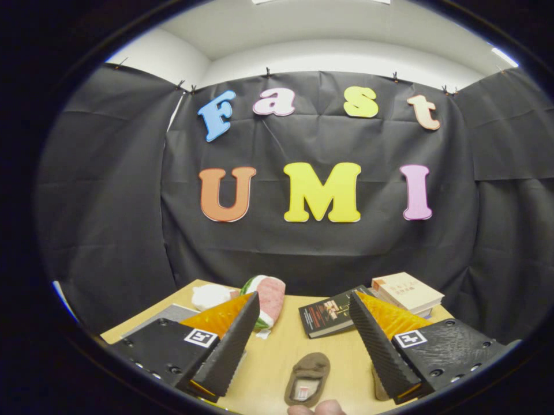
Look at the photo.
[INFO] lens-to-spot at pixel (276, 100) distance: 33.3 inches
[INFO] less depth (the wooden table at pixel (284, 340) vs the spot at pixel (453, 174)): the wooden table at pixel (284, 340)
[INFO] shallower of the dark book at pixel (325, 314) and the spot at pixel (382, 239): the dark book at pixel (325, 314)
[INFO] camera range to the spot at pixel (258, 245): 33.9 inches
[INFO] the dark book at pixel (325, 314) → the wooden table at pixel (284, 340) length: 6.5 inches
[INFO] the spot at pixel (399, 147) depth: 28.0 inches
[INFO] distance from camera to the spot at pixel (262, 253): 33.7 inches
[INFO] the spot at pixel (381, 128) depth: 28.9 inches
